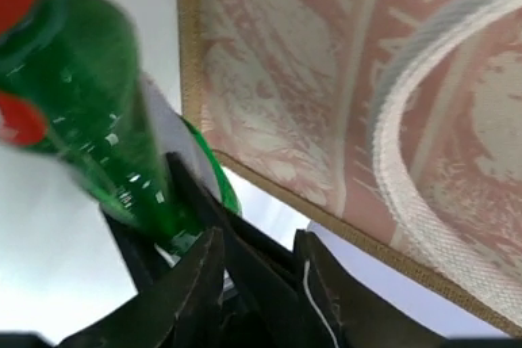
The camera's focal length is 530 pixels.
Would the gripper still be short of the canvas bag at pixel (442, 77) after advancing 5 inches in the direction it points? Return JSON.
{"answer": false}
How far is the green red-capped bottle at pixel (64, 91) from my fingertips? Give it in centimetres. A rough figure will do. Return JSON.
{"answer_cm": 6}
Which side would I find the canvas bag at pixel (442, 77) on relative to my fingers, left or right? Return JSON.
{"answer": "right"}
